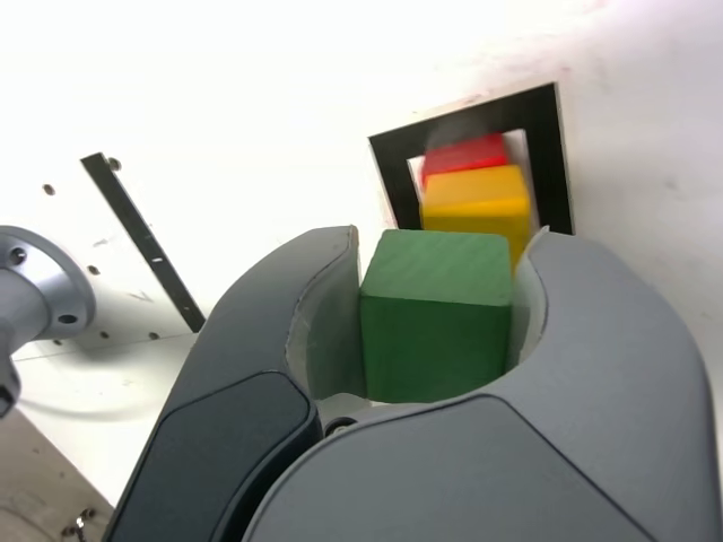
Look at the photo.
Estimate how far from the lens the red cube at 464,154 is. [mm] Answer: 220 mm.
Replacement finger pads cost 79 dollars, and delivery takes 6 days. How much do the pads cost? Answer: 79 dollars
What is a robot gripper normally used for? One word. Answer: Grasping
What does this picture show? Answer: A grey gripper holds a green block above a white surface, near a yellow block and a red block inside a black square outline.
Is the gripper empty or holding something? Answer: The gripper is holding a green block.
